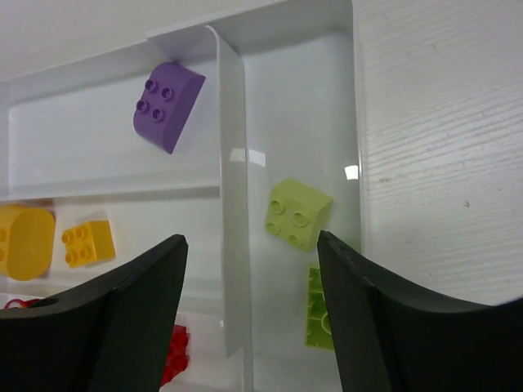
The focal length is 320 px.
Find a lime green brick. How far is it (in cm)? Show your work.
Location: (298, 211)
Endpoints: (269, 200), (322, 226)
Size in the image = sqrt((322 - 269)^2 + (226 - 200)^2) = 59 px
Real size: about 3.6 cm
Distance = focal length * real size / size in the image = 320 * 3.6 / 59 = 19.5 cm
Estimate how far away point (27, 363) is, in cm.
5.4
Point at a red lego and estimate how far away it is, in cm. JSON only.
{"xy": [176, 363], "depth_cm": 22.2}
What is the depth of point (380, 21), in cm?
20.1
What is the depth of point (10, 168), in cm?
31.7
